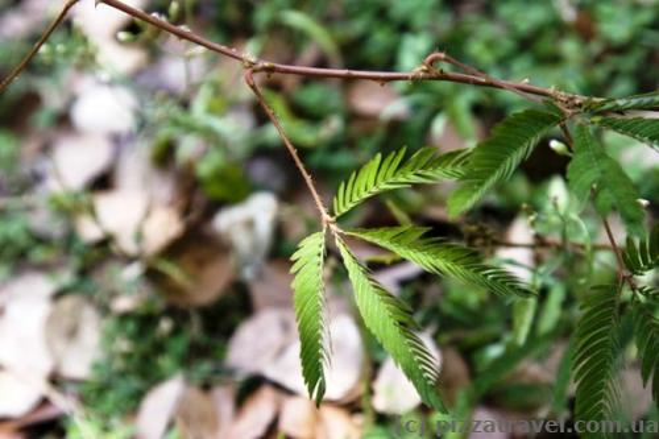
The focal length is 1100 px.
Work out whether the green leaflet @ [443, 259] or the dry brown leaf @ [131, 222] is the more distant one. The dry brown leaf.
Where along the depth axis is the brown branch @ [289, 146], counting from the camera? 29.5 centimeters.
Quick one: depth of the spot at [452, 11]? 58.5 centimeters.
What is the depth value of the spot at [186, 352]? 46.9 centimeters.
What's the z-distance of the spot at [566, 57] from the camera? 54.2 centimeters.
